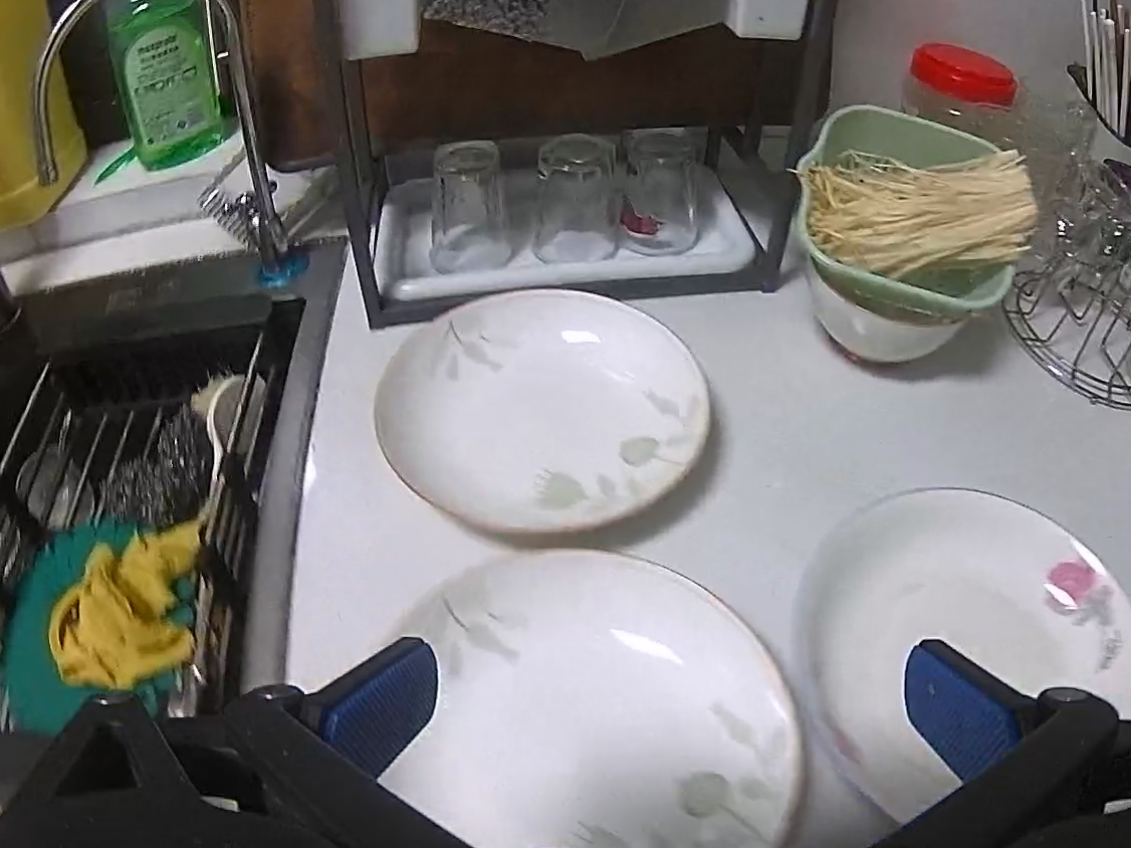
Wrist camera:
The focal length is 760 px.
Is the flowered plate at (x=531, y=410) wider than a width of 400 mm? (yes/no) no
The dish rack at (x=96, y=410) stays where it is. Does the flowered plate at (x=531, y=410) need to be moved left or right to reach it? left
